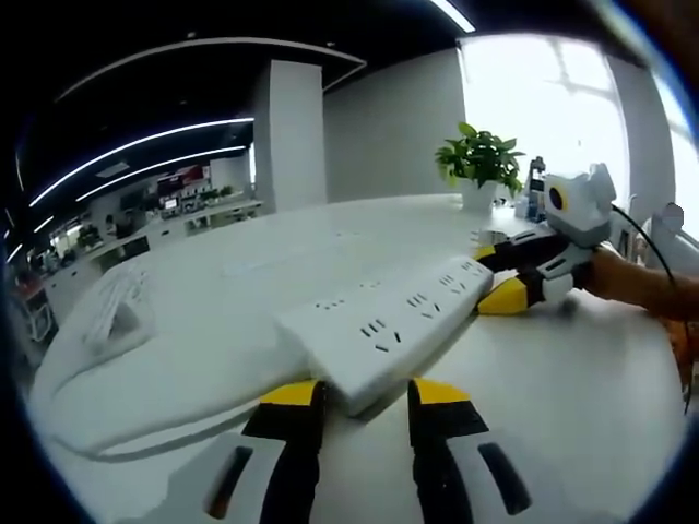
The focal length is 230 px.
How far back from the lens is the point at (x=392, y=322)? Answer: approximately 134 millimeters
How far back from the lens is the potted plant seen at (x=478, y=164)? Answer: approximately 716 millimeters
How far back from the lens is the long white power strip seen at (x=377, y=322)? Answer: approximately 133 millimeters
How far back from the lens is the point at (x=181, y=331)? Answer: approximately 180 millimeters
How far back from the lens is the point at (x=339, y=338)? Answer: approximately 119 millimeters
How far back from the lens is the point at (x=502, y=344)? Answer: approximately 153 millimeters
